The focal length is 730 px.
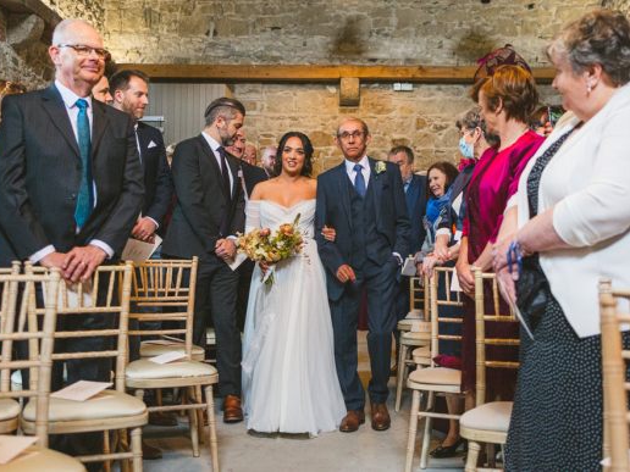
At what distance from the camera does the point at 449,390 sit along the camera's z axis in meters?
3.41

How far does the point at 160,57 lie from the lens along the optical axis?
9.34m

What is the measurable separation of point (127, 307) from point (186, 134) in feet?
20.4

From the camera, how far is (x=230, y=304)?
476cm

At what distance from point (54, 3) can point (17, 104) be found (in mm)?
4892

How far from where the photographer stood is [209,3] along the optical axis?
30.8 ft

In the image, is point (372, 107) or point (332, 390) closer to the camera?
point (332, 390)

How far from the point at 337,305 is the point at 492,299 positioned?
5.68 ft

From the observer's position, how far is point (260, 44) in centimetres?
941

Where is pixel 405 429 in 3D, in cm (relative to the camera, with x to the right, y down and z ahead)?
(57, 121, 455)

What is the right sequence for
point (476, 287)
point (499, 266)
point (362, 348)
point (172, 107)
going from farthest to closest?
1. point (172, 107)
2. point (362, 348)
3. point (476, 287)
4. point (499, 266)

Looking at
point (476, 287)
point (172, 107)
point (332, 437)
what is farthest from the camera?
point (172, 107)

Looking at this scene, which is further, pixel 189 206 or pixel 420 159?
pixel 420 159

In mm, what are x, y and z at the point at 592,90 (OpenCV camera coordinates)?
(732, -383, 1927)

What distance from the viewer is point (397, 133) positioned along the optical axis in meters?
9.34

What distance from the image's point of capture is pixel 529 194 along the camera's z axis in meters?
2.18

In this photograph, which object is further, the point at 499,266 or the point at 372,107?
the point at 372,107

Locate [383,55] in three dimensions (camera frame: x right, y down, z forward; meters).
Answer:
(0.89, -2.32, 9.38)

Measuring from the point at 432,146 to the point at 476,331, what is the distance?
22.2ft

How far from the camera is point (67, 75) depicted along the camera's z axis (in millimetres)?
3217

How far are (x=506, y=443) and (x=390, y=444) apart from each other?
6.43 ft

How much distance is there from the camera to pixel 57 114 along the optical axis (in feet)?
10.4

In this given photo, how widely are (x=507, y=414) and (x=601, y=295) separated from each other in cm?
130
